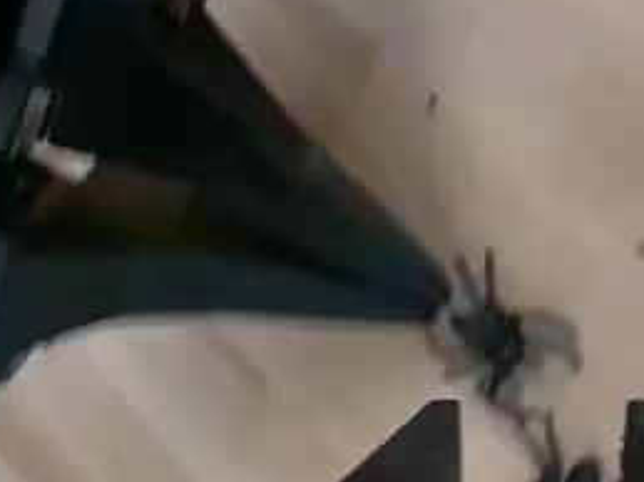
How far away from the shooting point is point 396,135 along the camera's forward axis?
16.5cm

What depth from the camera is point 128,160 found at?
13.5cm

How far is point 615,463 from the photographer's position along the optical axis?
0.450 ft

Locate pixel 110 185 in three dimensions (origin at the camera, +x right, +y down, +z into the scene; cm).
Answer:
(-3.6, -0.9, 15.3)

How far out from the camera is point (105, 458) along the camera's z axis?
0.863 ft

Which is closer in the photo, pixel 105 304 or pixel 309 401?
pixel 105 304

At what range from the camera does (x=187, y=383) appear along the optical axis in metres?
0.227

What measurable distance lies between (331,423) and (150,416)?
0.074m

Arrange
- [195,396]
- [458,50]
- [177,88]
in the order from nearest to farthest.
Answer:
1. [177,88]
2. [458,50]
3. [195,396]

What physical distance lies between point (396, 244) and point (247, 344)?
71mm

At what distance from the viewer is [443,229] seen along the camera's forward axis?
0.159 m

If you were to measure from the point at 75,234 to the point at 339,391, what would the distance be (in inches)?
2.84

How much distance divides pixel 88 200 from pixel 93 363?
12.5 cm

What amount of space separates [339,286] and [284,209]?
0.018 m

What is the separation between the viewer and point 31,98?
0.129m

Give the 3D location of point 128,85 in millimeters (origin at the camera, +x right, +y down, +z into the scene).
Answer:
(-28, -23, 130)

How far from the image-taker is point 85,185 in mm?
151

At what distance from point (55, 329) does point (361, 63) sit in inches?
3.05

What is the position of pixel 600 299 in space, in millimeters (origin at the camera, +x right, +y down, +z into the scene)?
(49, 10, 136)

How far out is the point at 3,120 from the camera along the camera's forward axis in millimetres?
130

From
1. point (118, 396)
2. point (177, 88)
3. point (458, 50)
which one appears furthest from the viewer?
point (118, 396)

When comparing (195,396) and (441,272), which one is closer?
(441,272)
